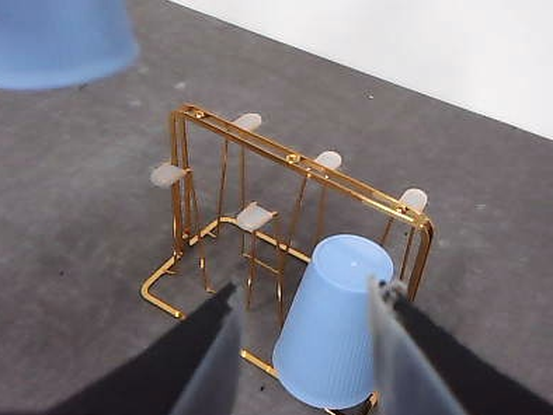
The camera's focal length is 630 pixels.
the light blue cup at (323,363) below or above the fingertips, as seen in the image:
below
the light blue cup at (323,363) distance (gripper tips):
32 centimeters
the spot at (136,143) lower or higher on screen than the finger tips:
higher
